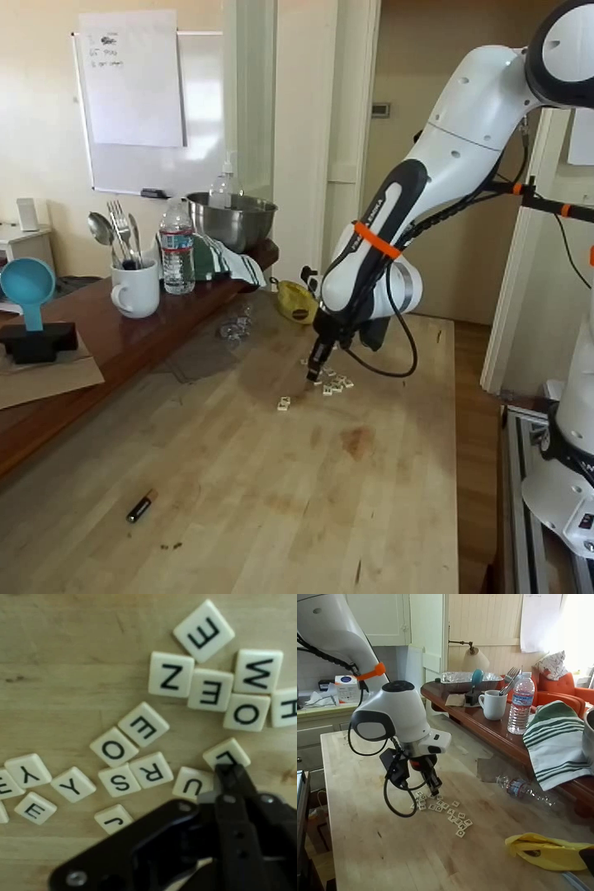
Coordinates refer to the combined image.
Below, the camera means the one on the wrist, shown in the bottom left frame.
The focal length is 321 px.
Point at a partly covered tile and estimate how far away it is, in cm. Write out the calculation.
Pixel: (226, 752)
Endpoints: (210, 767), (243, 749)
Apparent size = √((243 − 210)² + (767 − 749)²) = 38 px
True size ≈ 1.9 cm
Distance from the camera = focal length × true size ÷ apparent size = 321 × 1.9 ÷ 38 = 16.1 cm
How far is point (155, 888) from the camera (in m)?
0.107
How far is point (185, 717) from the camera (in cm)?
15.7
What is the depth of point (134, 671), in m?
0.144
